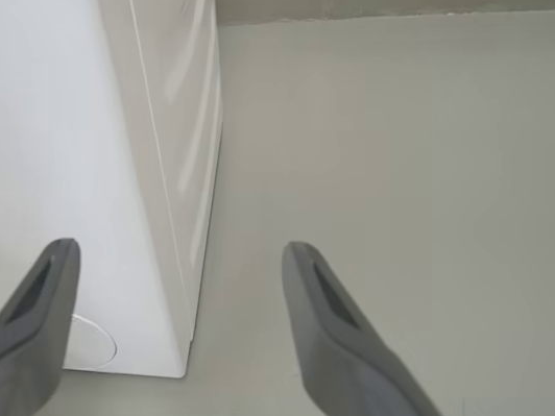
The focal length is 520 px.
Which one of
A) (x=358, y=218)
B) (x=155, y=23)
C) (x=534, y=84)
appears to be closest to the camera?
(x=155, y=23)

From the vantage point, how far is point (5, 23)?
20.3 cm

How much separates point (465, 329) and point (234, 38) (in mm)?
621

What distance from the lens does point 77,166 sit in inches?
10.45

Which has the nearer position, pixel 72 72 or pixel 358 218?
pixel 72 72

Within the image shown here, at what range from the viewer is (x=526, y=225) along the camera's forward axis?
23.59 inches

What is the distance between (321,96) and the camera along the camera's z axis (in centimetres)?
76.8

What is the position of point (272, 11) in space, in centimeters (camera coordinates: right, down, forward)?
(-0.6, -34.4, 89.1)

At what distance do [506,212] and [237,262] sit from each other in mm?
295

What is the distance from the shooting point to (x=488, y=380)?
482 mm

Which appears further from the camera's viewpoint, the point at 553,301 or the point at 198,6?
the point at 553,301

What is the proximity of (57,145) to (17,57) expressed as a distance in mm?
54

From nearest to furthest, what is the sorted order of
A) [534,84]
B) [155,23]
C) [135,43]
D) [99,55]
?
[99,55] < [135,43] < [155,23] < [534,84]

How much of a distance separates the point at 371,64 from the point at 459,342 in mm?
468

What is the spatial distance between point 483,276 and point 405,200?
11.7 centimetres

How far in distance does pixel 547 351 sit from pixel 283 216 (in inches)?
10.68

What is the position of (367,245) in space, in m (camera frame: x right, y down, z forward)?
(0.093, 0.039, 0.580)

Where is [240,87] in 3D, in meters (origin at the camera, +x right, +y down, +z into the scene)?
(-0.056, -0.189, 0.794)

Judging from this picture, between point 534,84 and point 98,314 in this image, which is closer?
point 98,314

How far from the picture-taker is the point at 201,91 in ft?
1.625

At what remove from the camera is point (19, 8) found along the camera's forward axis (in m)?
0.199

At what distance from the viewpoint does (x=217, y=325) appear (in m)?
0.507

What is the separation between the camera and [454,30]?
2.892 ft
